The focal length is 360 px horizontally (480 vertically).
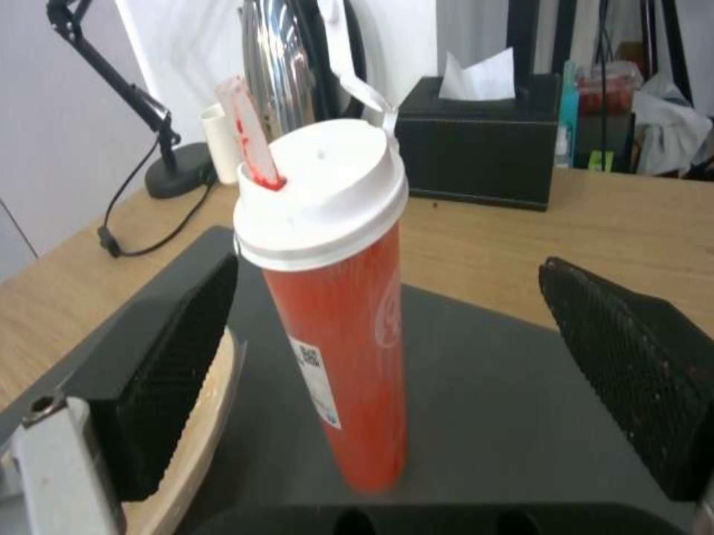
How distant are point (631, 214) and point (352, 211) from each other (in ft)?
1.409

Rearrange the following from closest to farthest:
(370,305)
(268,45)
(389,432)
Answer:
(370,305) < (389,432) < (268,45)

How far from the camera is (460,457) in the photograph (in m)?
0.274

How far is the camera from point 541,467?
0.260m

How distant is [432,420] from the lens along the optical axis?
0.297 metres

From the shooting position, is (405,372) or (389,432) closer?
(389,432)

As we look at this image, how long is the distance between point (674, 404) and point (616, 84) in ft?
3.384

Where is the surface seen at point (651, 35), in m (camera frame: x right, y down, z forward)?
(1.513, -0.899, 1.853)

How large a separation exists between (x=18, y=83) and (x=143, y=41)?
0.274 m

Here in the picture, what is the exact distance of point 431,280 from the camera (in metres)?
0.408

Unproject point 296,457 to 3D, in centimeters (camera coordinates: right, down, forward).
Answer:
(-5.1, 11.7, 29.6)

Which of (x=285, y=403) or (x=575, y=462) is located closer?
(x=575, y=462)

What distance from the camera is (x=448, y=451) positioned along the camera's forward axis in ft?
0.915

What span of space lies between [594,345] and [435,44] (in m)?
0.521

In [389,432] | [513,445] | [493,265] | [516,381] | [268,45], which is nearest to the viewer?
[389,432]

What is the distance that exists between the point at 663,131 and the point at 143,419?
1815mm

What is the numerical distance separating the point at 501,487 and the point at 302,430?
161mm

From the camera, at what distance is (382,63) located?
1.978 feet

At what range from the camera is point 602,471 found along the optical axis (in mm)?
251

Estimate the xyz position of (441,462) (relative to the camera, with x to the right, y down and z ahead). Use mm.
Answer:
(63, 112, 274)

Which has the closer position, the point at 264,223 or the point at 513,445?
the point at 264,223

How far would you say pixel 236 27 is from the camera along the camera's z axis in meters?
0.732

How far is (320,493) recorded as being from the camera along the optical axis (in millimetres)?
273
